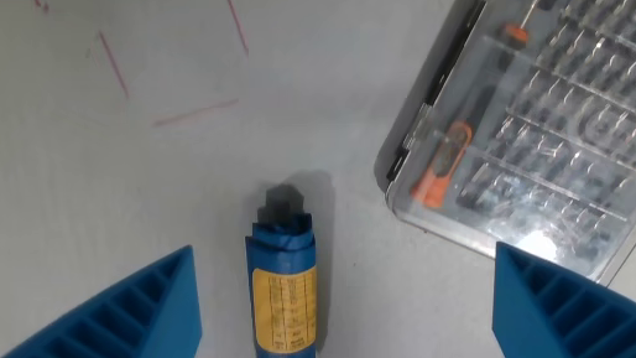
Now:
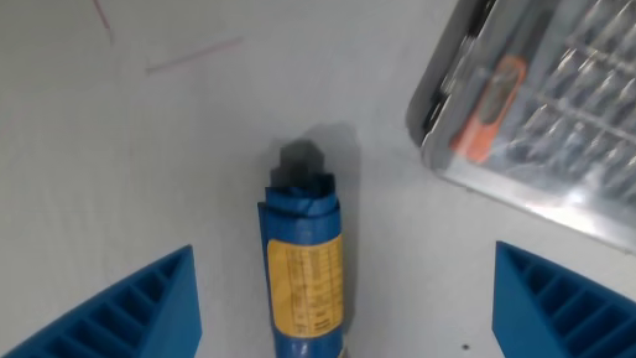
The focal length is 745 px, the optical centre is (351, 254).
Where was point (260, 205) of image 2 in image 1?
[247, 238]
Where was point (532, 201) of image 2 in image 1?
[479, 241]
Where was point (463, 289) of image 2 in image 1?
[422, 315]
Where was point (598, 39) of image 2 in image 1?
[533, 109]
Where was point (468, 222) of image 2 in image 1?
[426, 257]
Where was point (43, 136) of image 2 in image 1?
[63, 175]
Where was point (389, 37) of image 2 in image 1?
[360, 101]
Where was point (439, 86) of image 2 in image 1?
[402, 143]
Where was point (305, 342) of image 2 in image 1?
[282, 357]
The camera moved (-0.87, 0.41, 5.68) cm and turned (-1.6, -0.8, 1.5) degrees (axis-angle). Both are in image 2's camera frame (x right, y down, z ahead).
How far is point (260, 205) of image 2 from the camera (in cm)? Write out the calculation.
Match in image 1: (247, 238)
Lens distortion: small
Corrected for the turn = (247, 238) rotated by (1.6, 0.8, -1.5) degrees = (257, 220)
Shift in y = 220 - 205 = 15 px
Pixels from centre = 220 - 254 = -34 px
Depth = (focal length * move down - pixels from centre * move ahead) / shift = (745 * 0.41 - (-34) * 5.68) / 15 = (305.45 - (-193.12)) / 15 = 498.57 / 15 = 33.2 cm
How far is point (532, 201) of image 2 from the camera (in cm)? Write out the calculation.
Match in image 1: (479, 241)
Lens distortion: small
Corrected for the turn = (479, 241) rotated by (1.6, 0.8, -1.5) degrees = (489, 217)
Shift in x = 489 - 532 = -43 px
Pixels from centre = 489 - 351 = 138 px
Depth = (focal length * move right - pixels from centre * move ahead) / shift = (745 * (-0.87) - 138 * 5.68) / (-43) = (-648.15 - 783.84) / (-43) = -1431.99 / (-43) = 33.3 cm
